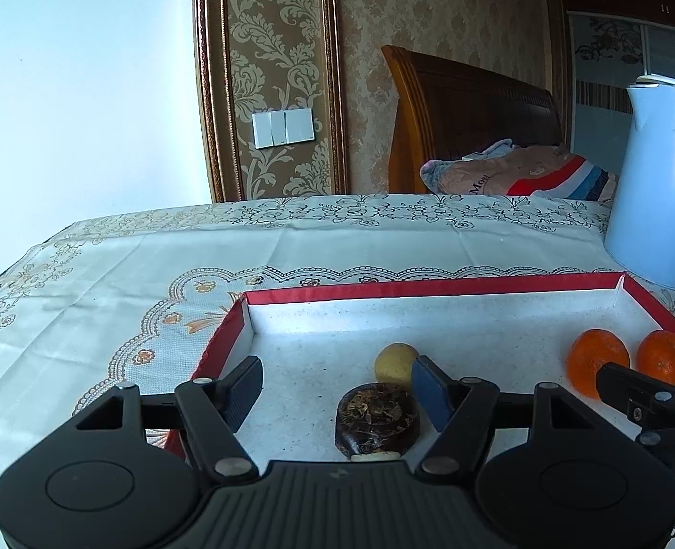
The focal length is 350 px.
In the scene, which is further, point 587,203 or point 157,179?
point 157,179

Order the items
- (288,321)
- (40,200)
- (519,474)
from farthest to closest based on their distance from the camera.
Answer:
(40,200)
(288,321)
(519,474)

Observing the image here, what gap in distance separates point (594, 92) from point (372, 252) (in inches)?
142.96

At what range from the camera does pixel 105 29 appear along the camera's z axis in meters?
0.509

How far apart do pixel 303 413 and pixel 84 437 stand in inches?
5.36

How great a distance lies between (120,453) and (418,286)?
20.8 cm

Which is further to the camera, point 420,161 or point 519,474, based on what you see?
point 420,161

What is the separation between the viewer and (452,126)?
116.7 cm

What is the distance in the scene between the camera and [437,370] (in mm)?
120

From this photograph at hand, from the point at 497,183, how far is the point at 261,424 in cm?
96.8

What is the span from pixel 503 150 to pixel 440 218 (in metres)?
1.162

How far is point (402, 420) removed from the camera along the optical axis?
0.149 metres

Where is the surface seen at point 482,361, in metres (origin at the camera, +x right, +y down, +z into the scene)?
(0.092, 0.055, 0.206)

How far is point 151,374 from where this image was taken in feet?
0.689

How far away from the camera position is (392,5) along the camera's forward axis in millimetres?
962

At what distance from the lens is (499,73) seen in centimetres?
152.6

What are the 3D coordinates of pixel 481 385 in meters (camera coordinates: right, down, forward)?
(0.044, 0.033, 0.097)

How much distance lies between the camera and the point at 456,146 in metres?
1.192

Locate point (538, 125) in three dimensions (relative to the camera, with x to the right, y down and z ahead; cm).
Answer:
(122.7, -91.4, 177.4)

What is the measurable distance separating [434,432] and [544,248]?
0.945ft

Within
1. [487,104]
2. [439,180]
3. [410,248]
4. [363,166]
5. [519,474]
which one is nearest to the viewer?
[519,474]

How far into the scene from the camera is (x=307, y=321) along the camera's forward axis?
24.1 cm
